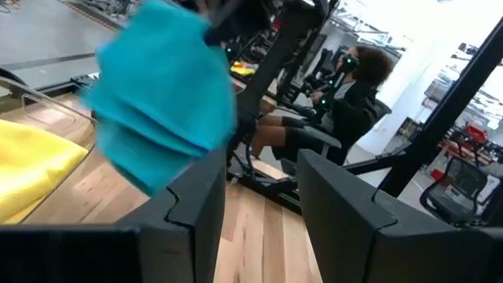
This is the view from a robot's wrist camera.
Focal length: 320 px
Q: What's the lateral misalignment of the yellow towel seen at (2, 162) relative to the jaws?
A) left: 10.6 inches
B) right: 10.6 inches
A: A
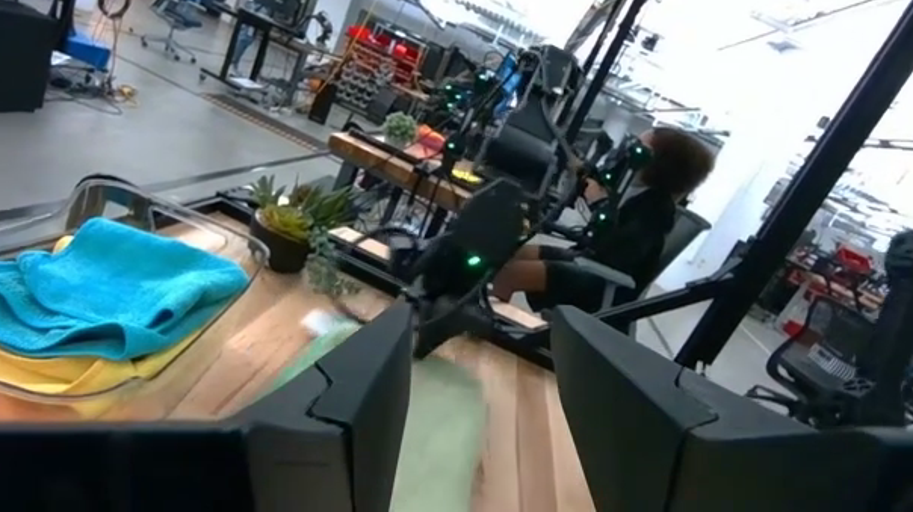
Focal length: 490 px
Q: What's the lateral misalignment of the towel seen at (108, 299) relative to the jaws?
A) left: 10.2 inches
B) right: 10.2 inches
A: A
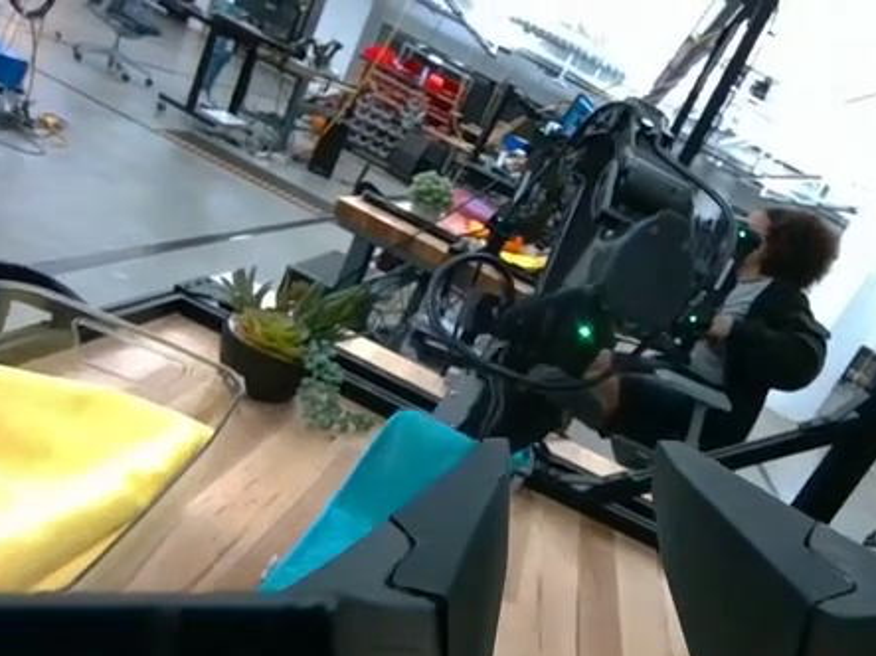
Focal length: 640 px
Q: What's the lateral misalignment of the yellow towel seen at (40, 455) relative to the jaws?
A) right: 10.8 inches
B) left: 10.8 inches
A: B
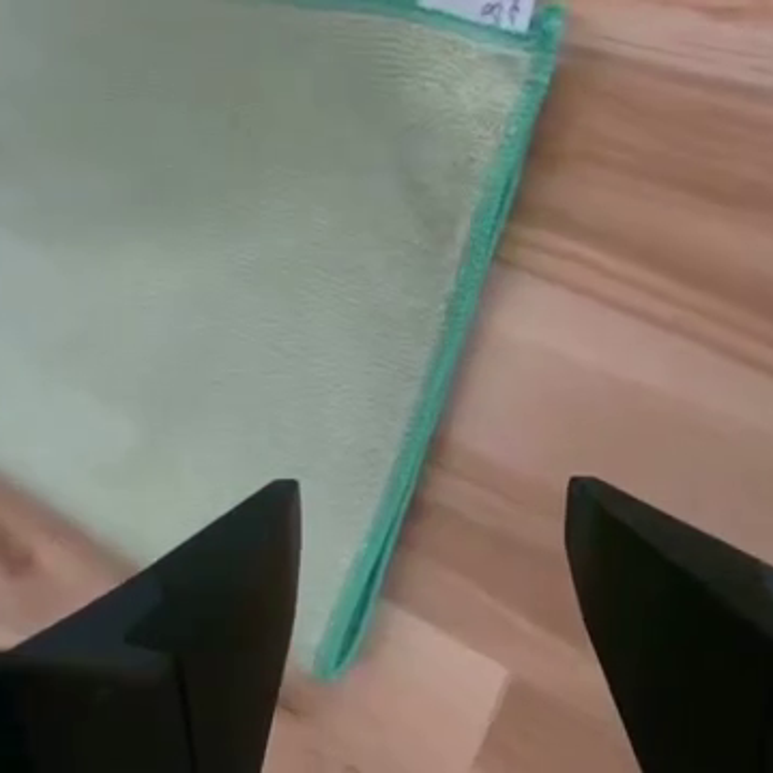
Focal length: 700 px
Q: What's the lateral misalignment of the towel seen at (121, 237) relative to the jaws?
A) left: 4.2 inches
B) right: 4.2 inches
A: A
